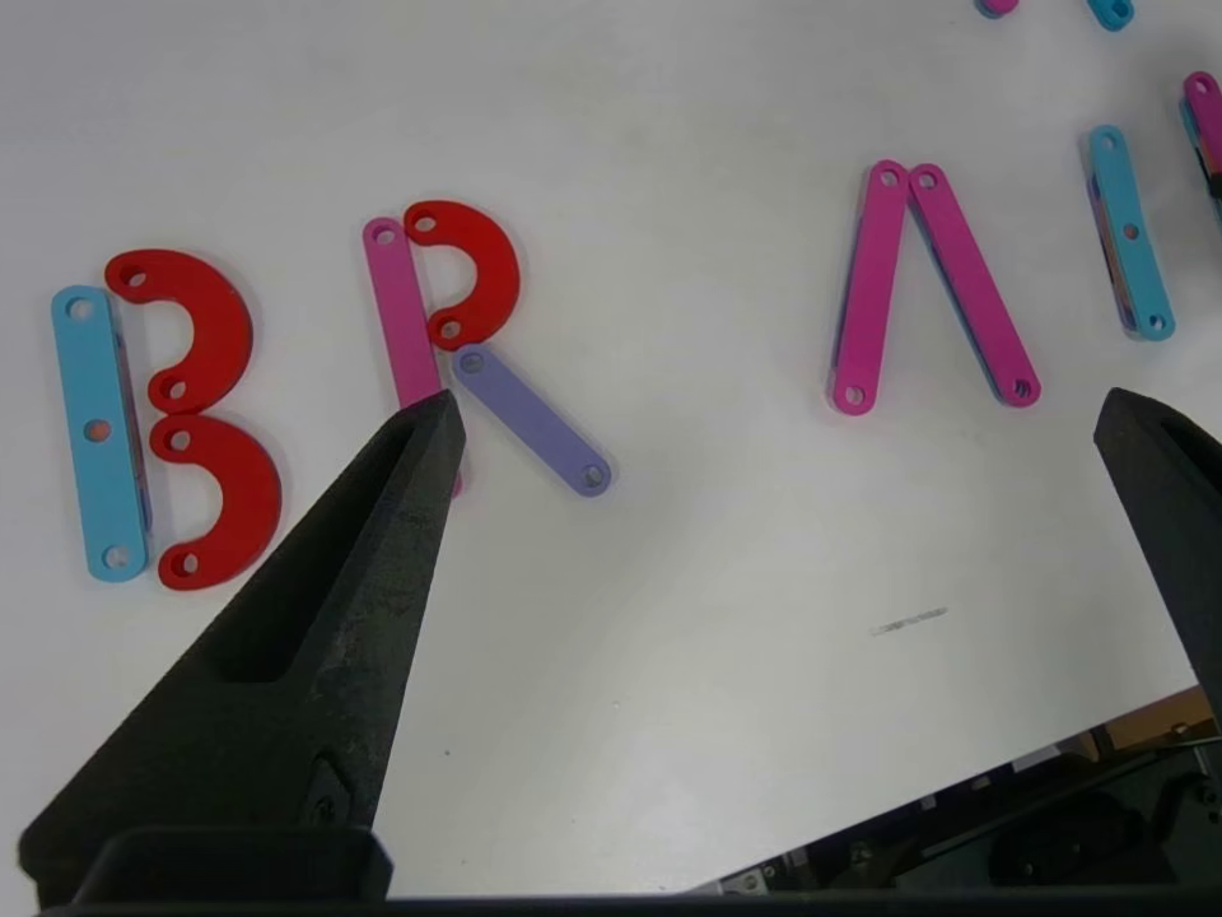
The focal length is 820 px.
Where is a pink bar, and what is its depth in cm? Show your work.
Pixel: (962, 263)
Opposite edges: (917, 167), (1026, 405)
Apparent size = sqrt((1026 - 917)**2 + (405 - 167)**2) = 262 px
Physical size ~ 13.2 cm
Depth = focal length * physical size / apparent size = 820 * 13.2 / 262 = 41.3 cm
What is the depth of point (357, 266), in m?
0.362
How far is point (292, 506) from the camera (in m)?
0.339
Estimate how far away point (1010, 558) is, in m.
0.390
